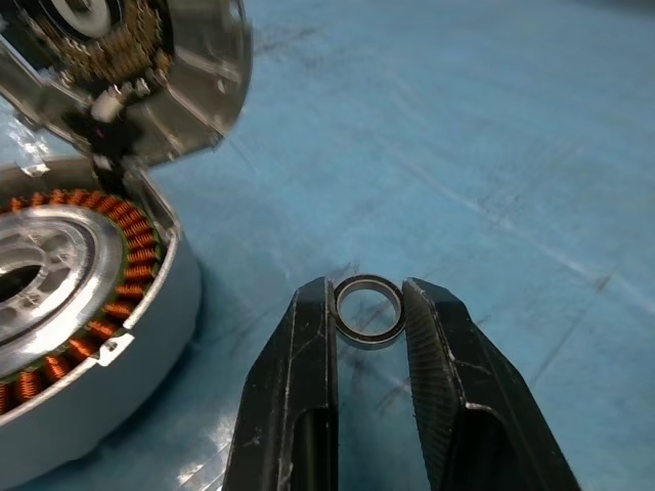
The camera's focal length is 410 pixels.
* **z offset the surface at <454, 114> from the surface at <124, 464>:** 12.4 cm
